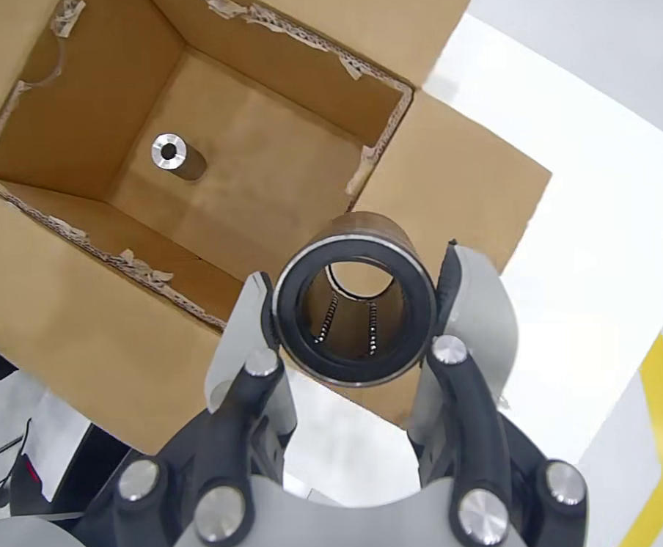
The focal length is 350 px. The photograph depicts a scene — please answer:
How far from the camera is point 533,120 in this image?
1.274 ft

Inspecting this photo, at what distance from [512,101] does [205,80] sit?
1.213 feet

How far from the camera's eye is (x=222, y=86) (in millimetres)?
426

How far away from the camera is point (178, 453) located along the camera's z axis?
0.268ft

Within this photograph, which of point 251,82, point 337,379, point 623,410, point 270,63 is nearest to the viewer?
point 337,379

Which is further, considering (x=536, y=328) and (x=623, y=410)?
(x=623, y=410)

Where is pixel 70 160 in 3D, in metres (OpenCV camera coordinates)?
(-0.273, -0.118, 0.378)

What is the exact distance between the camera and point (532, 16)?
0.987 meters

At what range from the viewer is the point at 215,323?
282mm

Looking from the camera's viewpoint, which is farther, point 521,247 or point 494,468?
point 521,247

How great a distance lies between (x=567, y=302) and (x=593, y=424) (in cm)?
15.6

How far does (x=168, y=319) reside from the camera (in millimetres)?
277

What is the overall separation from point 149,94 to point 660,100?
54.75 inches

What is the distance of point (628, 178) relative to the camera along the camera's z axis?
1.226ft

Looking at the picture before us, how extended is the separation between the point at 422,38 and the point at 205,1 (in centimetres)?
17.9

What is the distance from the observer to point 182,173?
402 millimetres

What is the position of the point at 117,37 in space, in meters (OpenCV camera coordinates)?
(-0.211, -0.232, 0.346)
